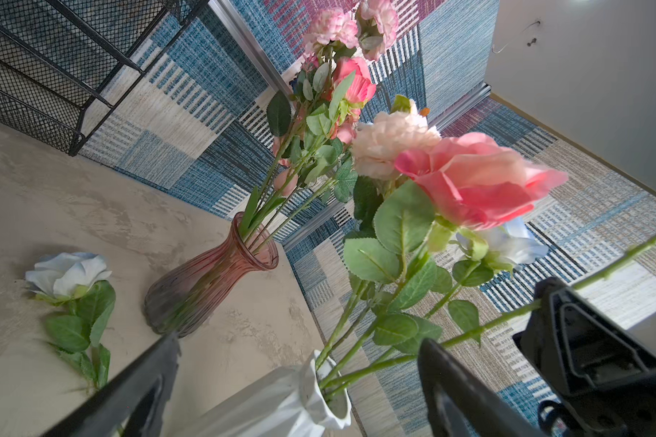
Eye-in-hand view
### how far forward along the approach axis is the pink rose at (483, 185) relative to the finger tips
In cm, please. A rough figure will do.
Looks like 6 cm.

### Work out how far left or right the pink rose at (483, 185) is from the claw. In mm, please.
It's 103 mm right.

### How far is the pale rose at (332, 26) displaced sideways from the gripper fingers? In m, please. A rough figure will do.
Something like 0.05 m right.

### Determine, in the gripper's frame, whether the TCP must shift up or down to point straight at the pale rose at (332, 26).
The gripper should go up.

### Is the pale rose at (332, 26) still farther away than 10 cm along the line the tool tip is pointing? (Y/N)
Y

